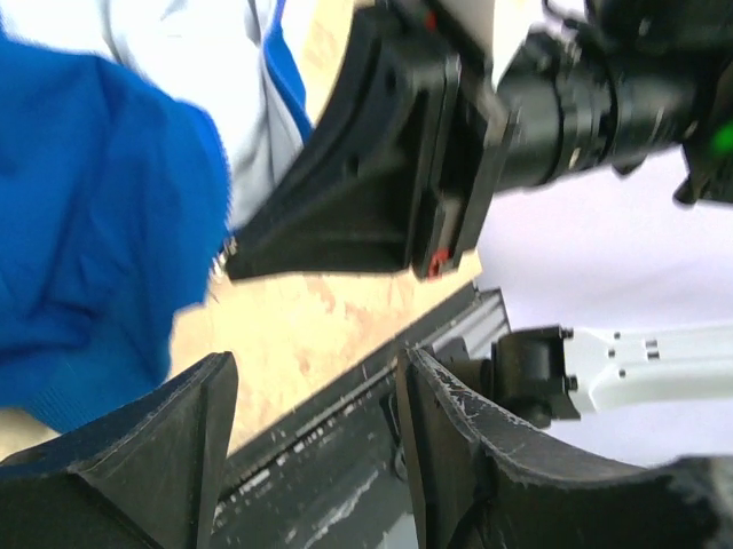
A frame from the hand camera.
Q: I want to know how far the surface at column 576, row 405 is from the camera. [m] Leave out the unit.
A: 0.419
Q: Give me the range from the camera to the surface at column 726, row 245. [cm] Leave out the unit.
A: 61.6
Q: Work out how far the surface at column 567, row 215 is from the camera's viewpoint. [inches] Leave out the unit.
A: 27.6
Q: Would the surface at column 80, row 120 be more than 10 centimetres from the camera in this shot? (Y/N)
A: Y
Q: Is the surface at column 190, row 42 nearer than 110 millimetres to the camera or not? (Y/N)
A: N
